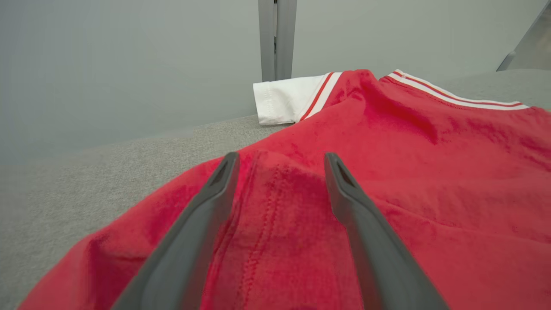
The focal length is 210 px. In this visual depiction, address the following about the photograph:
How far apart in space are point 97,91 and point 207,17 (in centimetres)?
25.4

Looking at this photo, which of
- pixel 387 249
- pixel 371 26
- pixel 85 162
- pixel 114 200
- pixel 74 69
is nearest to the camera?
pixel 387 249

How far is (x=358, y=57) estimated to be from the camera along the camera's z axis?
522 mm

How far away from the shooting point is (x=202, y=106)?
48.1cm

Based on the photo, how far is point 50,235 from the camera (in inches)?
5.04

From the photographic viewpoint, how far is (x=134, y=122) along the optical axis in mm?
453

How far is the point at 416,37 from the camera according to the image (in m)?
0.53

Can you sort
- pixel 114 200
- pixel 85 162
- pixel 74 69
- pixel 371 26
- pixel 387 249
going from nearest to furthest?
pixel 387 249 → pixel 114 200 → pixel 85 162 → pixel 74 69 → pixel 371 26

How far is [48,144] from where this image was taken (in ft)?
1.36

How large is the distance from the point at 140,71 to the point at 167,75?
48 millimetres

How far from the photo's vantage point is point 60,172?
170mm

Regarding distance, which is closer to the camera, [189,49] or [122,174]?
[122,174]

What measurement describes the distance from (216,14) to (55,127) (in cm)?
39.3

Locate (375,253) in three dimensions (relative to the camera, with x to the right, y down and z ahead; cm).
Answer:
(3.1, 3.3, 6.5)

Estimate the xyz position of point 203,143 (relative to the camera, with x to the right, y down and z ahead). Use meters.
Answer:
(-0.068, -0.004, 0.196)

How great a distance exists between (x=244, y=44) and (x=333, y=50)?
21.1 cm

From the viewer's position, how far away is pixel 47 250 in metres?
0.12

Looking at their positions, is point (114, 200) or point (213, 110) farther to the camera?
point (213, 110)

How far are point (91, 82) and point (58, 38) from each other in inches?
3.25

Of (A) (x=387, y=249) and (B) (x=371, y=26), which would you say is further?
(B) (x=371, y=26)

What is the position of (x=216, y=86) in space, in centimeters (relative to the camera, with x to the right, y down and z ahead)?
(-13.2, -13.5, 45.8)

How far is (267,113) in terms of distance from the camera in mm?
223

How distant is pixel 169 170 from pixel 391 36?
577mm
